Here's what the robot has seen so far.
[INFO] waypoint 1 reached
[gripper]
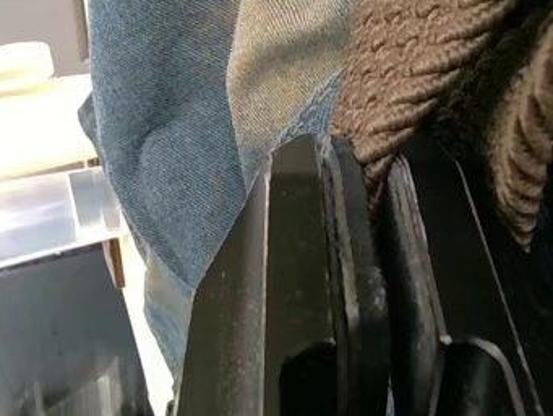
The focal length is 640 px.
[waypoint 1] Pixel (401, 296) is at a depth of 7cm.
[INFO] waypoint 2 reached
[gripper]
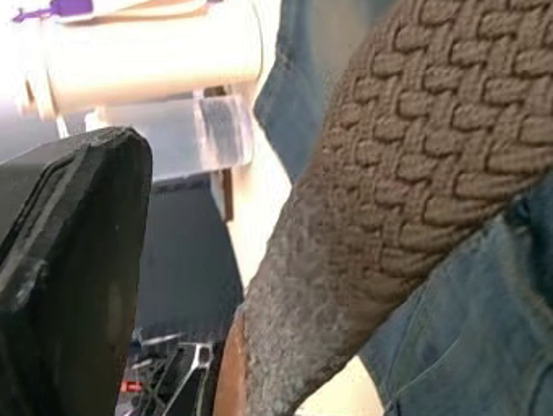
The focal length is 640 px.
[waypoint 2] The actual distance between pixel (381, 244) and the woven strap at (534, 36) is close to 3cm.
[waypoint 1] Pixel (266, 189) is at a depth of 7cm.
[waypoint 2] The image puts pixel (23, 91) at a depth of 49cm.
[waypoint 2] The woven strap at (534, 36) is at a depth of 6cm.
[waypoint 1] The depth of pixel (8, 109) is 48cm.
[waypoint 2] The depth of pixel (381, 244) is 8cm.
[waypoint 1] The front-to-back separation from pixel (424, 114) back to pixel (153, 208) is 11cm.
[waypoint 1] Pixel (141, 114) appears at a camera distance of 17cm.
